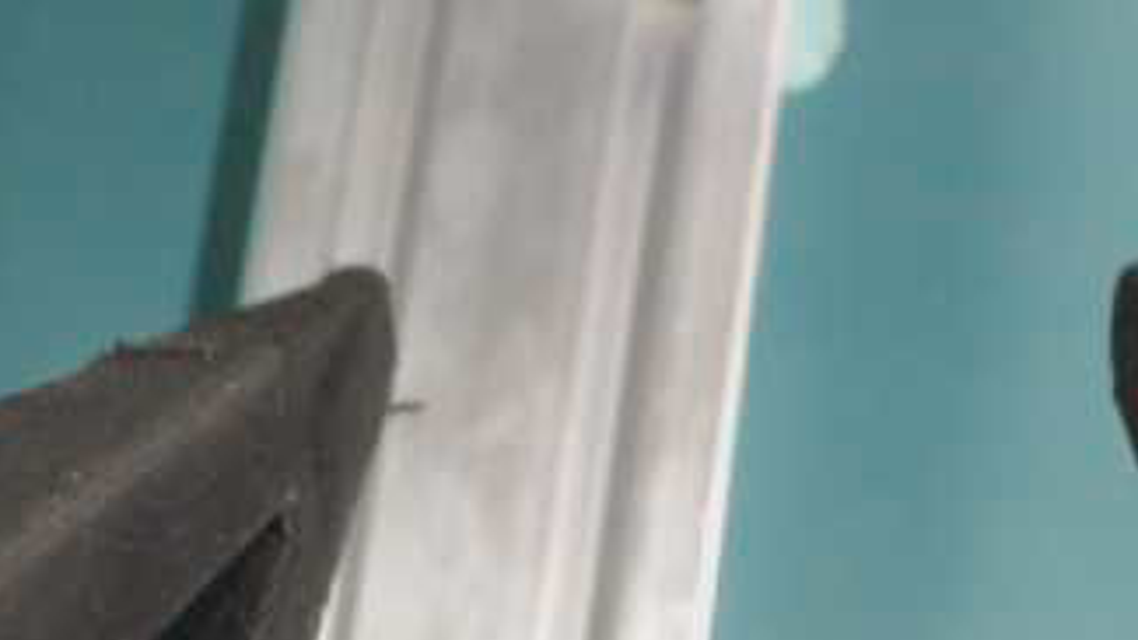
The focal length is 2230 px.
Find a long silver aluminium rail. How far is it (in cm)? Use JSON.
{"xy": [523, 124], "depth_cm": 27.2}
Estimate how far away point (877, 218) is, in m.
0.30
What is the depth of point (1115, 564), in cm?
29.4
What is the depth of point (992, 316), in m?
0.30
